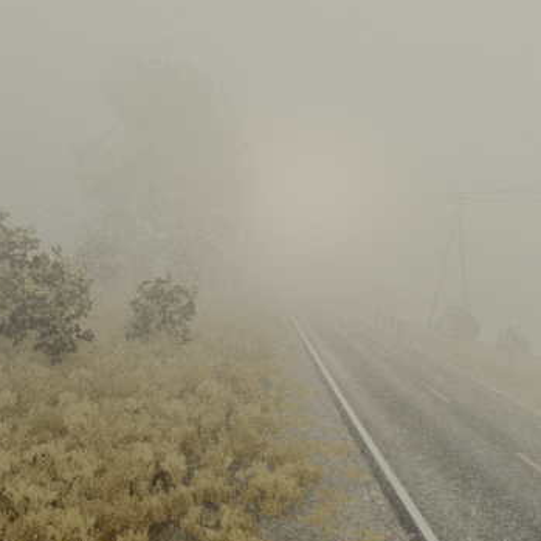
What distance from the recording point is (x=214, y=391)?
11.7 m

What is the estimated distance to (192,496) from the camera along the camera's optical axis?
23.1 ft

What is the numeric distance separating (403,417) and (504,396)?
7.92 metres

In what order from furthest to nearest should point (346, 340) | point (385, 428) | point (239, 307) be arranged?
1. point (239, 307)
2. point (346, 340)
3. point (385, 428)

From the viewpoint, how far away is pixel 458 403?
49.4 ft

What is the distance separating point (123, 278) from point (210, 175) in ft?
36.2

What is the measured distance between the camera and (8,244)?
51.9 feet

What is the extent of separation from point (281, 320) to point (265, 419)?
2123 centimetres

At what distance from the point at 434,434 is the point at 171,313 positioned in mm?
9656

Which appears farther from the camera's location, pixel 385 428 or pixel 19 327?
pixel 19 327

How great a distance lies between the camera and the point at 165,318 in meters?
17.6

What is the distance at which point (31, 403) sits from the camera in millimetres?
9875

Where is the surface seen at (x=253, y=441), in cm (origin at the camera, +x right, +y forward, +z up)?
(-30, 888, -314)

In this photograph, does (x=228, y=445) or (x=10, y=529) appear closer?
(x=10, y=529)

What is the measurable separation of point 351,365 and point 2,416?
12949 mm

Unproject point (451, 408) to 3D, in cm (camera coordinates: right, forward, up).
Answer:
(545, 1431, -417)

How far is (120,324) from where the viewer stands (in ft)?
62.7

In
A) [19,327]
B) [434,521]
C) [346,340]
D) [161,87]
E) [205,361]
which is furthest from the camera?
[161,87]

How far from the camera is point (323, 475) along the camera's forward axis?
28.8 feet

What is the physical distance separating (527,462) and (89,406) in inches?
365

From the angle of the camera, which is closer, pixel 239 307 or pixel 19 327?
pixel 19 327
